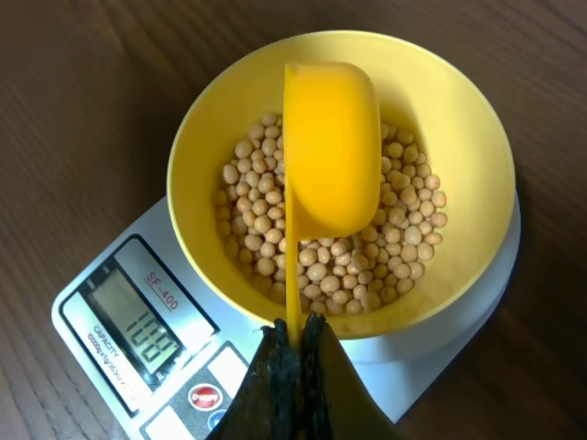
Operator: does the gripper's pointing line pass within 5 centimeters of the display
Answer yes or no.
Robot: no
Operator: does the gripper's pointing line pass within 3.5 centimeters of the bright yellow scoop
Answer yes or no.
Robot: no
Operator: does the gripper's pointing line pass within 5 centimeters of the small pale yellow bowl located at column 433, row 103
Answer yes or no.
Robot: no
Operator: How far should I advance the hand so its fingertips are level with the bright yellow scoop in centimetres?
Robot: 5.2
Operator: Along the approach axis only, how far from the fingertips to the small pale yellow bowl in centimetres?
Robot: 8.9
